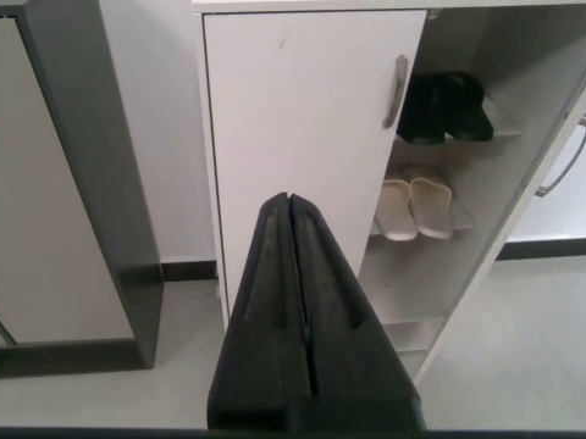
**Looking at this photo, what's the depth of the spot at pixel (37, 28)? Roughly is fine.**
Approx. 398 millimetres

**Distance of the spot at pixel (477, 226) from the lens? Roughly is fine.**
Approx. 737 millimetres

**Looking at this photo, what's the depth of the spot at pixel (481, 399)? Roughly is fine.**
Approx. 873 millimetres

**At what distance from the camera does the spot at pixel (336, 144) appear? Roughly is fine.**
Approx. 527 millimetres

